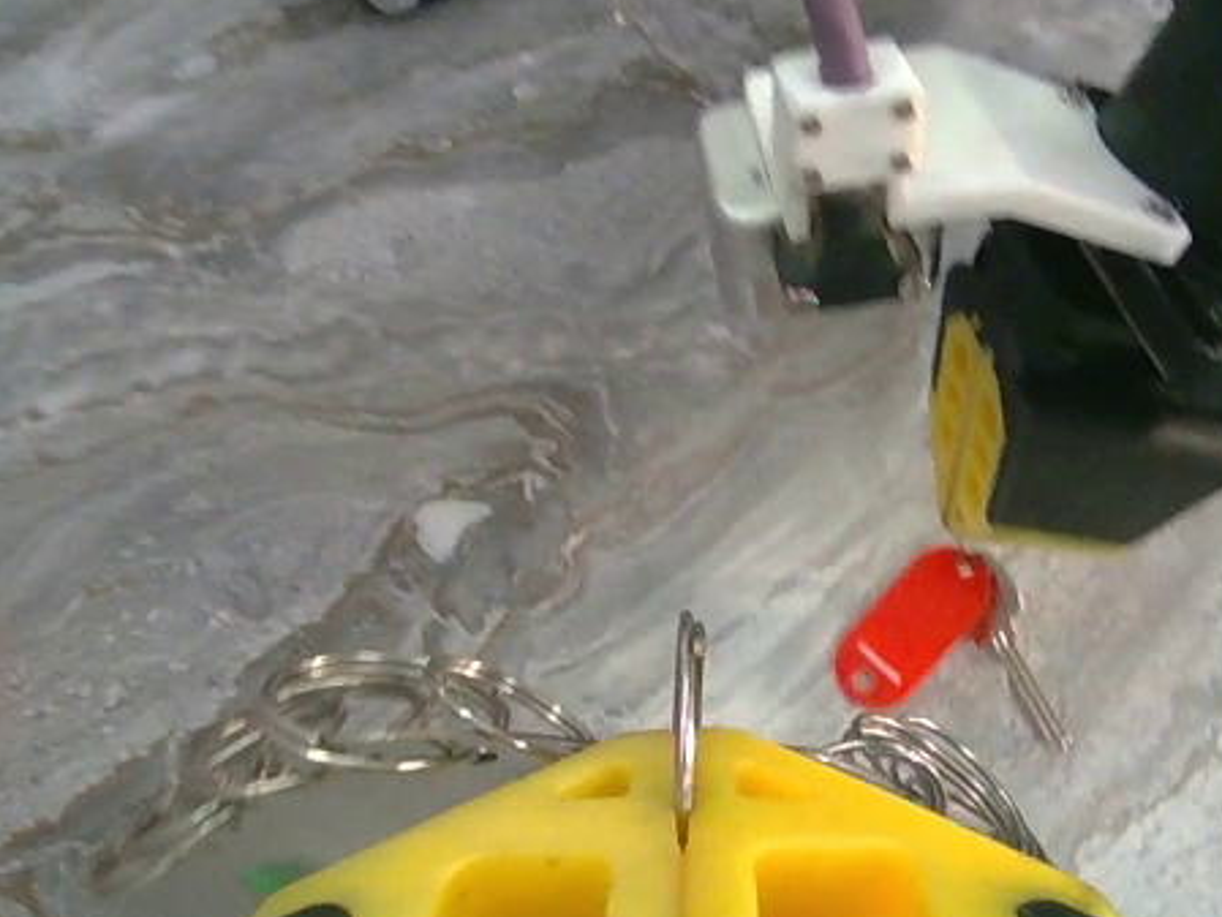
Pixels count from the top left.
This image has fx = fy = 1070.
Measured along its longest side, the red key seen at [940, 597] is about 52 millimetres.
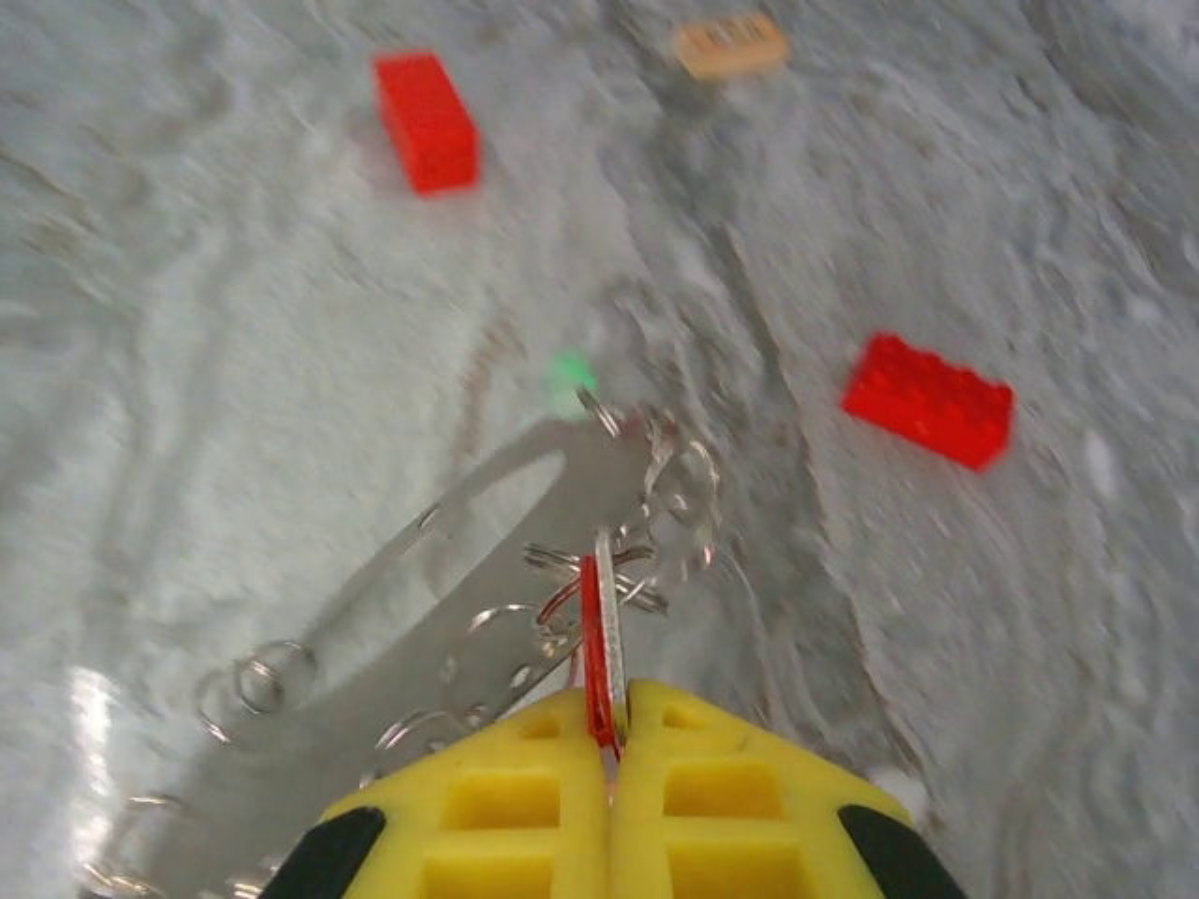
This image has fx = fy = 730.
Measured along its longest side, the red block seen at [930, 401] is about 64 millimetres.
